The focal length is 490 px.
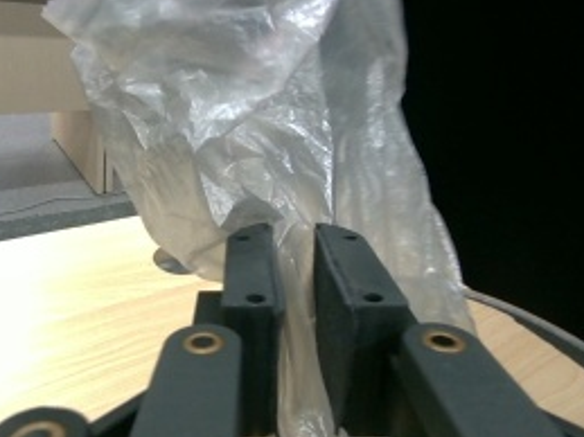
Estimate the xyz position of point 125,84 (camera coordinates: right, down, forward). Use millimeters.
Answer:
(-48, -38, 137)

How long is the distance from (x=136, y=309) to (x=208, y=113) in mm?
293

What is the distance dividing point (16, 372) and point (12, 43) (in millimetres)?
1336

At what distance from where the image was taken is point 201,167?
125 millimetres

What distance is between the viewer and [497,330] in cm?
46.6

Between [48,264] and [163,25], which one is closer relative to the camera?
[163,25]

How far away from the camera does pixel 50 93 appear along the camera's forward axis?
1489 mm

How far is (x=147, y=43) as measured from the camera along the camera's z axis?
0.14 metres

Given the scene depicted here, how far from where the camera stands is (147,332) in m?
0.37

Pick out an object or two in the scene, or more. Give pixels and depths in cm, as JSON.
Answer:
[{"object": "plastic bag", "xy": [262, 109], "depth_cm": 13.3}]

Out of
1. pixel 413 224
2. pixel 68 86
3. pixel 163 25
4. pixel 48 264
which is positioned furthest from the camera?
pixel 68 86

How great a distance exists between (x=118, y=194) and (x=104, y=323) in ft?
4.98

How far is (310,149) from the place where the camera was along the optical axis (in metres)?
0.13

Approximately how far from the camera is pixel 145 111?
0.438 feet

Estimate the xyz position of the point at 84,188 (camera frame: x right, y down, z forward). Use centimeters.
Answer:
(-77.5, -11.4, 177.5)

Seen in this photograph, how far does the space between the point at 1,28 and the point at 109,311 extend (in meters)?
1.28

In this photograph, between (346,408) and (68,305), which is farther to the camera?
(68,305)

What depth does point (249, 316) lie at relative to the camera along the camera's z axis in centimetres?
7.7
